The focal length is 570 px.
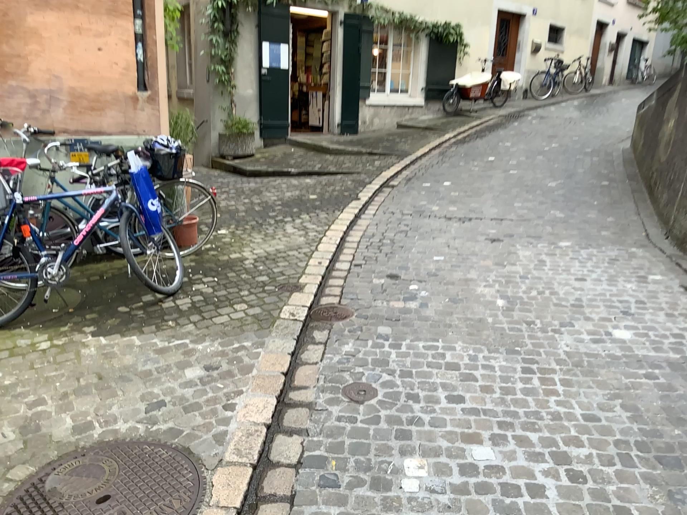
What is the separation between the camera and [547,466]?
2307mm

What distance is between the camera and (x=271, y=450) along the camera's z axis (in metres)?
2.42

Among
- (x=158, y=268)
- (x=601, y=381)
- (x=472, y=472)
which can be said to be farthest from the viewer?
(x=158, y=268)

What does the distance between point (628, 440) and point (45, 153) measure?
4084mm

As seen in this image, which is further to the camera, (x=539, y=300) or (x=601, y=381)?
(x=539, y=300)

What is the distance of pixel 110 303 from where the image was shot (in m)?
3.95

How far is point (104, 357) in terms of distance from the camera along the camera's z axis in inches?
125

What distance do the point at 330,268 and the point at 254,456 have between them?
2.38 metres

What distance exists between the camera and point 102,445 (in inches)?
95.0

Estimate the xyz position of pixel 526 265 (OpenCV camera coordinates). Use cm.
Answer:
(154, 6, 467)

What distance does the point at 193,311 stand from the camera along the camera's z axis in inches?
148

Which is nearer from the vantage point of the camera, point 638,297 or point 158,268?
point 638,297

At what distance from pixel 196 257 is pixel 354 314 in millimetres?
1673

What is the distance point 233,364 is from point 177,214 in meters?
2.01

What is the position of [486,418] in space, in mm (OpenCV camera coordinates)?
(682, 741, 2631)

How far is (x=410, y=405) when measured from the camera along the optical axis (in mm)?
2740

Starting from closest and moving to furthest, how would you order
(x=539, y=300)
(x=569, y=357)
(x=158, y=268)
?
1. (x=569, y=357)
2. (x=539, y=300)
3. (x=158, y=268)

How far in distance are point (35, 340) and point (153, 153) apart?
1575 mm

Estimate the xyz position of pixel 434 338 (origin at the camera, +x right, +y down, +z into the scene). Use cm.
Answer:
(58, 48, 344)

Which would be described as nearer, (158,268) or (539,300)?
(539,300)

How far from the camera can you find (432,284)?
4.28 m

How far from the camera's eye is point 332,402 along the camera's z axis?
277 centimetres

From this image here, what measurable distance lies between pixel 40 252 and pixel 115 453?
1828 mm
